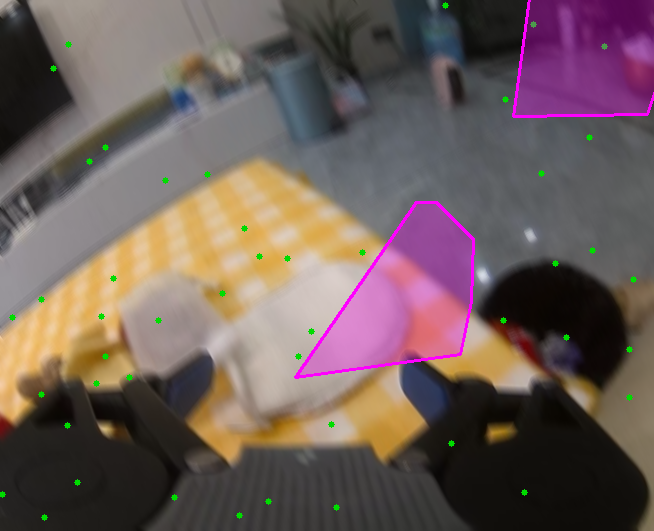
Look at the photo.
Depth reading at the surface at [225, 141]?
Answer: It's roughly 1.51 m from the lens.
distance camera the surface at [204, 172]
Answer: Close to 1.54 m.
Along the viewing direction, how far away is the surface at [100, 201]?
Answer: 1.35 m.
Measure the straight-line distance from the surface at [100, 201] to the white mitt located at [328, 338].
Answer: About 1.54 m apart.
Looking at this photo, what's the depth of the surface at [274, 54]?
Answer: It's about 1.62 m away.
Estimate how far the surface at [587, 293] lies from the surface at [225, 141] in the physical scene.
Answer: Somewhere around 1.52 m.
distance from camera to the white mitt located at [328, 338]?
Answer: I'd say 0.25 m.
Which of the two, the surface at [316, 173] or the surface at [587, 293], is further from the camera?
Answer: Looks like the surface at [316, 173].
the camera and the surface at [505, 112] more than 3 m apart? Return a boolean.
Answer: false
